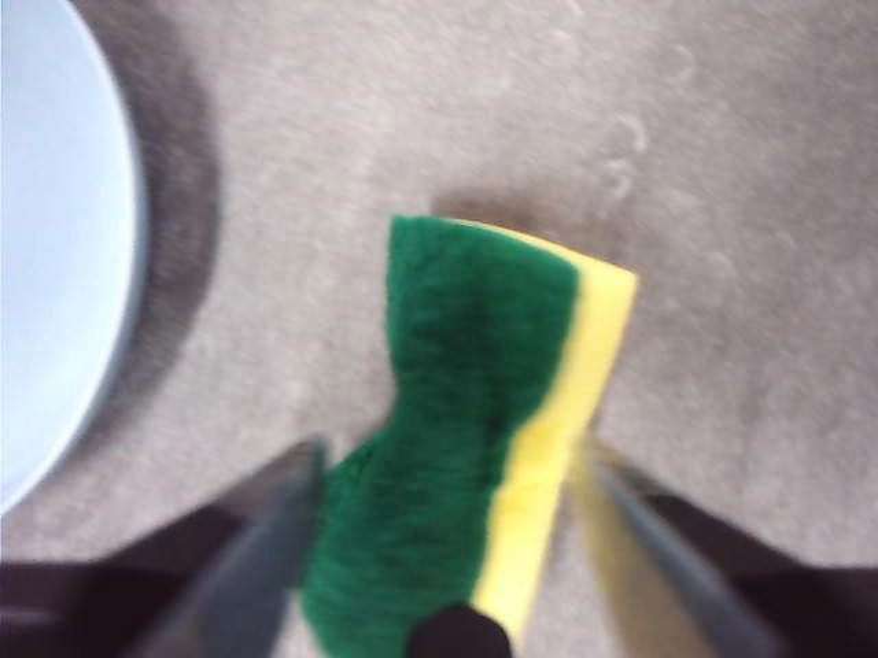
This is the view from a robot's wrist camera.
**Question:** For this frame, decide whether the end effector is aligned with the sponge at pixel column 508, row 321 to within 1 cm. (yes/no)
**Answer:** No

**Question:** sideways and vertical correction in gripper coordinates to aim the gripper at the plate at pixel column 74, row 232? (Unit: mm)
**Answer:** left 113, up 31

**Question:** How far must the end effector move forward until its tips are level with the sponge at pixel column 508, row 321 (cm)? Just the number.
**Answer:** 2.5

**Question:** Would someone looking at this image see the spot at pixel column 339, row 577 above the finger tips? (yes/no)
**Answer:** No

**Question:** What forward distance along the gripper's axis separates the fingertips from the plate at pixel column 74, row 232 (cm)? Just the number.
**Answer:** 7.0

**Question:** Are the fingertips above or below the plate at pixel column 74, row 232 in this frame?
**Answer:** Below

